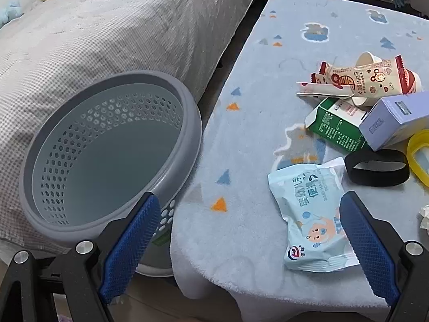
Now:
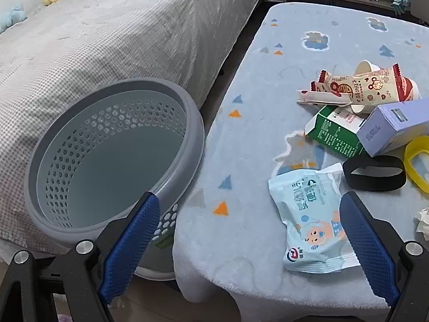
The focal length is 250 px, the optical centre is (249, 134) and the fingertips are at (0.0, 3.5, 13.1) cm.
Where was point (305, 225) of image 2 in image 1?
[307, 221]
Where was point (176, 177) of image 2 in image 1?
[173, 172]
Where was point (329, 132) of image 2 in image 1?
[330, 125]
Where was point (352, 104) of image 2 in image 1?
[353, 97]
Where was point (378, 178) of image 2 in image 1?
[381, 173]
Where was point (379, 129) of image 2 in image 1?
[382, 122]
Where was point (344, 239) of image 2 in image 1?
[345, 238]
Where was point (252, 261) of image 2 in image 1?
[252, 260]
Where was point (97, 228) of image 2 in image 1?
[94, 226]
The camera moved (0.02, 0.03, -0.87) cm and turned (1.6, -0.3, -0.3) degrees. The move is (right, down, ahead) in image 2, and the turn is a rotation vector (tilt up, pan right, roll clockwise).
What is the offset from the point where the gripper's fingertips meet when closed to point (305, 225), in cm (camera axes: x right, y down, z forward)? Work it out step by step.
In image 1: (307, 221)
Lens distortion: small
With the camera's turn undone = (307, 221) rotated by (-1.6, 0.3, 0.3) degrees = (309, 229)
Shift in x = 309 - 305 = 4 px, too small to triangulate
Depth by eye: about 19.4 cm
Right of the camera: about 4.6 cm
Down from the camera: about 7.5 cm
Offset = (right, down, depth) - fingertips = (4.6, 7.5, 19.4) - (0.0, 3.5, 13.1) = (4.6, 4.0, 6.3) cm
Between the fingers? no
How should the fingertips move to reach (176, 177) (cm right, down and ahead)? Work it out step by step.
In image 1: (173, 172)
Lens distortion: small
With the camera's turn undone = (173, 172) rotated by (-1.6, 0.3, 0.3) degrees = (174, 179)
Shift in x = 174 - 176 = -2 px, too small to triangulate
Depth by eye: about 22.7 cm
Right of the camera: about -6.9 cm
Down from the camera: about 4.0 cm
Offset = (right, down, depth) - fingertips = (-6.9, 4.0, 22.7) - (0.0, 3.5, 13.1) = (-6.9, 0.5, 9.6) cm
Between the fingers? no
